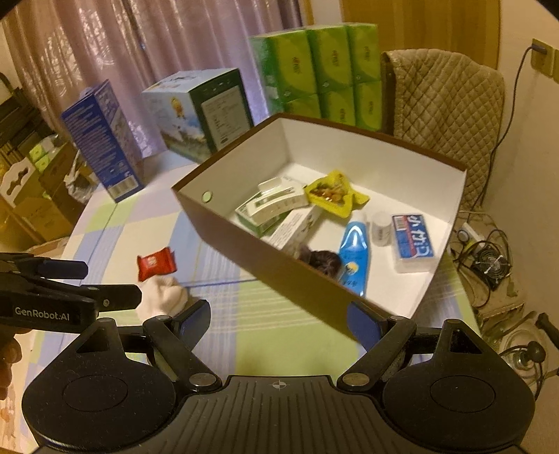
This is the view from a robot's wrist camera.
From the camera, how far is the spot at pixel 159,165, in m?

0.630 m.

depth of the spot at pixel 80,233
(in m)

0.522 m.

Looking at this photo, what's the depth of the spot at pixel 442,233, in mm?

344 mm.

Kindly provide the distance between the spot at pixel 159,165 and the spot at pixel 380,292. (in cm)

61.5 cm.

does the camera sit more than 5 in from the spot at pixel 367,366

No.

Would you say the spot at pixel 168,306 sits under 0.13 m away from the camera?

No.

